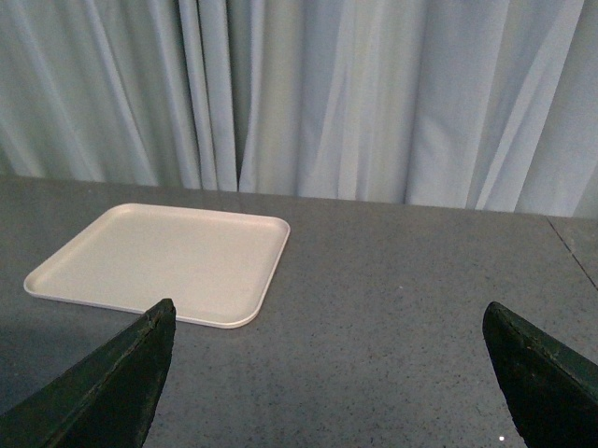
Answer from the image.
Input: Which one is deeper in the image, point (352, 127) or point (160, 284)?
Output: point (352, 127)
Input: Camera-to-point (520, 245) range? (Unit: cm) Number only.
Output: 54.4
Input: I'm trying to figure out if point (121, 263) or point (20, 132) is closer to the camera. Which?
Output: point (121, 263)
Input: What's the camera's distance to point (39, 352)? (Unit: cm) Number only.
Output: 38.9
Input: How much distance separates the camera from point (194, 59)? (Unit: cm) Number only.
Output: 55.6
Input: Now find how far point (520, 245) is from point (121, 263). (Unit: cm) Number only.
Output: 57.6
